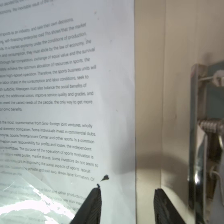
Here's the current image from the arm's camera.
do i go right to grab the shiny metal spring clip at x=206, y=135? Yes
